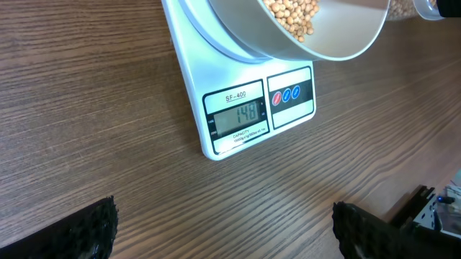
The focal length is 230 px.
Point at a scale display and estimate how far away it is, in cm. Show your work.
Location: (238, 117)
Edge pixels: (233, 108), (240, 126)
Apparent size = sqrt((240 - 233)^2 + (126 - 108)^2) = 19 px
True size: about 1.8 cm
Depth = focal length * true size / apparent size = 230 * 1.8 / 19 = 21.8 cm
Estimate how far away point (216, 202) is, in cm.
22.8
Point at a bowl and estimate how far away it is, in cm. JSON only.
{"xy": [348, 21], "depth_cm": 20.1}
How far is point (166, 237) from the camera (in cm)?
20.3
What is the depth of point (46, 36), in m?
0.15
